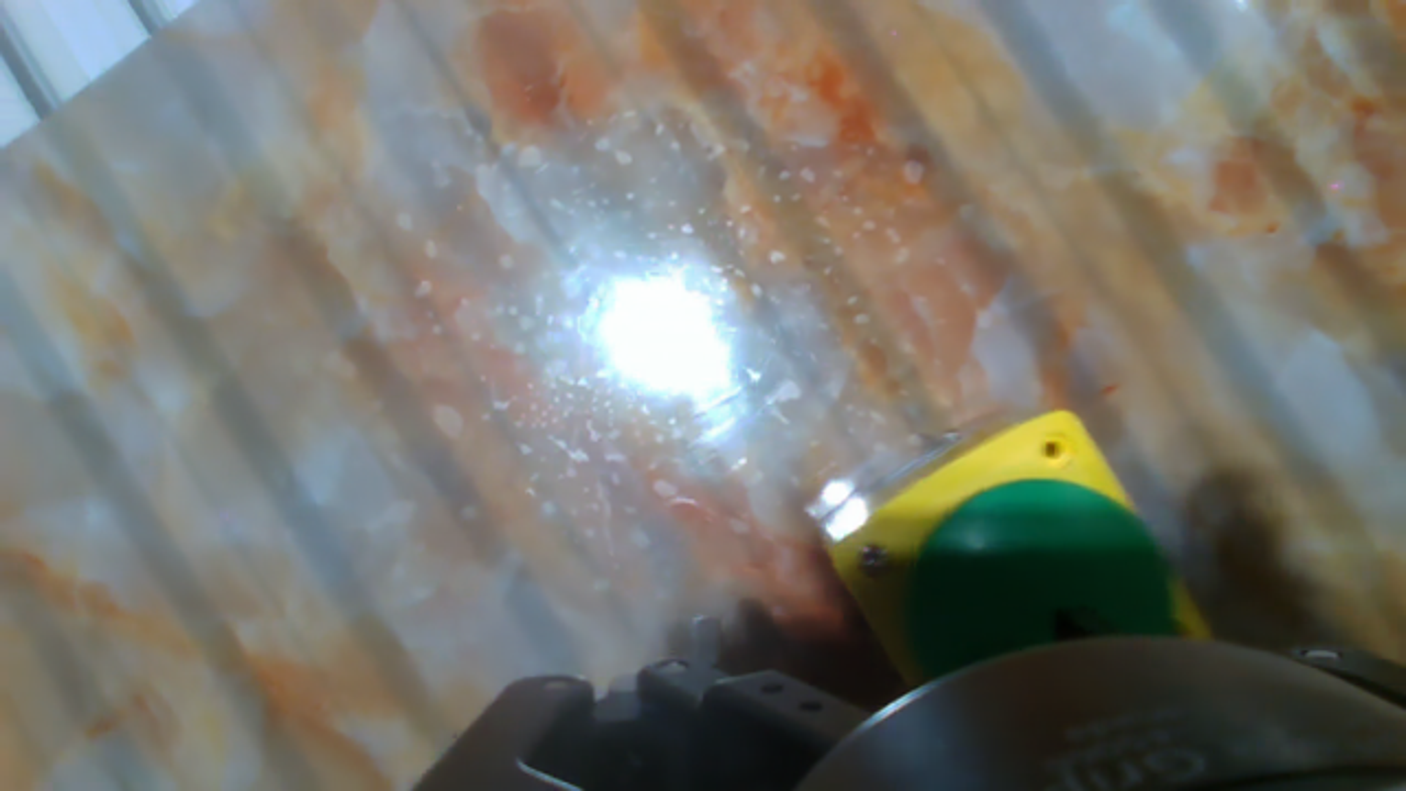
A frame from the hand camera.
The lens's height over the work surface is 31cm.
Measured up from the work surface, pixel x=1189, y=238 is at 0cm.
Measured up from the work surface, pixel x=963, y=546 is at 9cm.
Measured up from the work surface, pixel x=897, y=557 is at 7cm.
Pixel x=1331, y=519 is 0cm above the work surface.
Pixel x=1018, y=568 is 9cm above the work surface.
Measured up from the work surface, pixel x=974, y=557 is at 9cm.
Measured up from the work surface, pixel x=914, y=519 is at 7cm.
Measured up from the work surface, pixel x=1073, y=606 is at 9cm.
